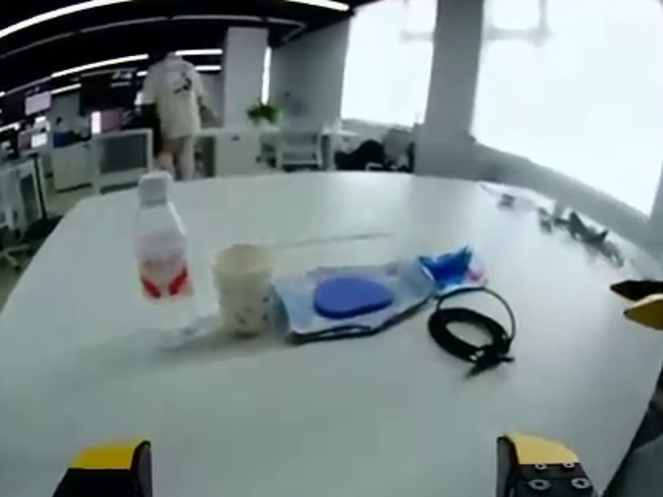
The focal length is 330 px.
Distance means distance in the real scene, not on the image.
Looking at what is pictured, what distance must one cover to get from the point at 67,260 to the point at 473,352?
670 mm

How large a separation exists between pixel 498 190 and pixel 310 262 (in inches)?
51.18

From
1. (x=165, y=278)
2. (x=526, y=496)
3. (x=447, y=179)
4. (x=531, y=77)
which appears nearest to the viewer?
(x=526, y=496)

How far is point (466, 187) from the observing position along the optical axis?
1.321 metres

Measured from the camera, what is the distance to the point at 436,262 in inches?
19.43

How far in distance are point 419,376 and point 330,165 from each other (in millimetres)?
3107

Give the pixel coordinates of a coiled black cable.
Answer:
[470,335]

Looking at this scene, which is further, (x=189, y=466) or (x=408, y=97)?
(x=408, y=97)

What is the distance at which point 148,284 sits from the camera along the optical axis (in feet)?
0.899

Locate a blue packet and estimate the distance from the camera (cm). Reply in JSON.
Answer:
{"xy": [450, 268], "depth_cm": 50.7}

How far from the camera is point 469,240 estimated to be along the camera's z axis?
0.707 metres

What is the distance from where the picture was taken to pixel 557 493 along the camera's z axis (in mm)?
57

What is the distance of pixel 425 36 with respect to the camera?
2.892 m

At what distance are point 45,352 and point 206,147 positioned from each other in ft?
10.437

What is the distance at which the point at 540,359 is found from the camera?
346 mm

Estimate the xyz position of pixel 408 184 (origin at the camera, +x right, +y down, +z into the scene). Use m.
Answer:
(0.280, -0.238, 1.177)

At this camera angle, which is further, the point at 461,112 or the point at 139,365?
the point at 461,112

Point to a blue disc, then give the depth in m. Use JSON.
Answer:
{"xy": [352, 295], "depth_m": 0.416}

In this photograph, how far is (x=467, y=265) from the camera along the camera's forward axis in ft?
1.736

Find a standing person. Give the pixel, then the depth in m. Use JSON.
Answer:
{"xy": [175, 103], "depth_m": 2.183}

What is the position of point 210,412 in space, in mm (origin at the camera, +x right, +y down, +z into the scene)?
(-103, 137, 243)
